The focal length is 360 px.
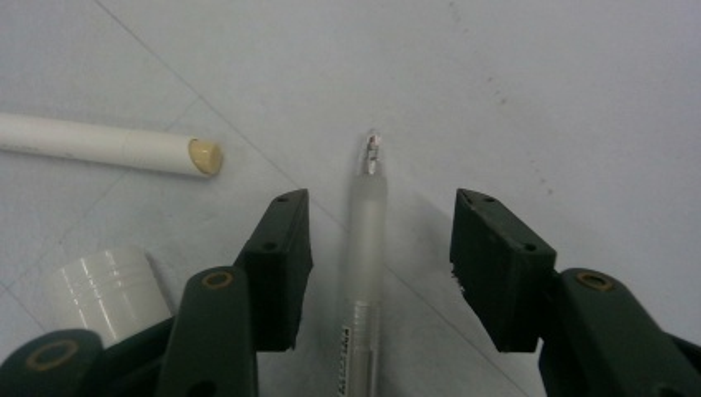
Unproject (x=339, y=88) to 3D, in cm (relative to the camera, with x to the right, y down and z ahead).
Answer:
(-0.3, -3.9, 12.8)

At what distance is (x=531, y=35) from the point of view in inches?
5.08

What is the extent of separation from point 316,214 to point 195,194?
43 mm

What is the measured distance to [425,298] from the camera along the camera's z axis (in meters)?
0.118

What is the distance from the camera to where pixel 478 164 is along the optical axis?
0.406 feet

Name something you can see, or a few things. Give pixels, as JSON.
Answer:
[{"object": "clear pen", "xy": [366, 248]}]

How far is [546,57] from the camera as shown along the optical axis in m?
0.128

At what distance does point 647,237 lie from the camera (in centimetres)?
12.0

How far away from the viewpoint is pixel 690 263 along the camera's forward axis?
11.9 centimetres

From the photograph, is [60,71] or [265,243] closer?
[265,243]

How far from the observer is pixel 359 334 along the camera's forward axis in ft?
0.355

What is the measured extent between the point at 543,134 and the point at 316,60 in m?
0.084

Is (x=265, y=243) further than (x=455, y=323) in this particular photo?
No

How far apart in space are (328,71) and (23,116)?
0.103 m

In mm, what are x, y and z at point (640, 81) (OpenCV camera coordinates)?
(104, -42, 126)

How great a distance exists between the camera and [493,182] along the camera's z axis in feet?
0.403

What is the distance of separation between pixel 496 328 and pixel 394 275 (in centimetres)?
4.6
